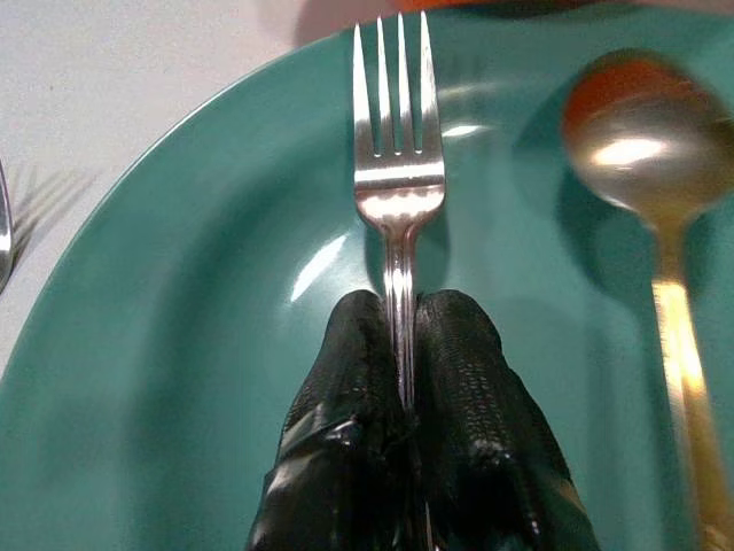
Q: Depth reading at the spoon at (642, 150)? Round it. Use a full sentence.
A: The camera sees the spoon at (642, 150) at a depth of 11 cm.
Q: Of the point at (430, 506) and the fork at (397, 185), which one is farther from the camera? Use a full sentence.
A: Seen from the camera, of the fork at (397, 185) and the point at (430, 506) the further one is the fork at (397, 185).
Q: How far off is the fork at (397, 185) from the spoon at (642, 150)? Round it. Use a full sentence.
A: The real-world distance between the spoon at (642, 150) and the fork at (397, 185) is approximately 6 cm.
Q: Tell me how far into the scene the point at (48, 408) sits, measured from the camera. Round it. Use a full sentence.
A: In this image, the depth of the point at (48, 408) is roughly 10 cm.
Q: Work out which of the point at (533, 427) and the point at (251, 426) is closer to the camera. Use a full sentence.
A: Looking at the point at (533, 427) and the point at (251, 426), what sits nearer the lens is the point at (533, 427).
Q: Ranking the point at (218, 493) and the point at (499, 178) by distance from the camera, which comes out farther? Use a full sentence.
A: Seen from the camera, of the point at (218, 493) and the point at (499, 178) the further one is the point at (499, 178).
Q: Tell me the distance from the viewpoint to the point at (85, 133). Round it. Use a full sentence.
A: The estimated depth of the point at (85, 133) from the camera is 18 cm.
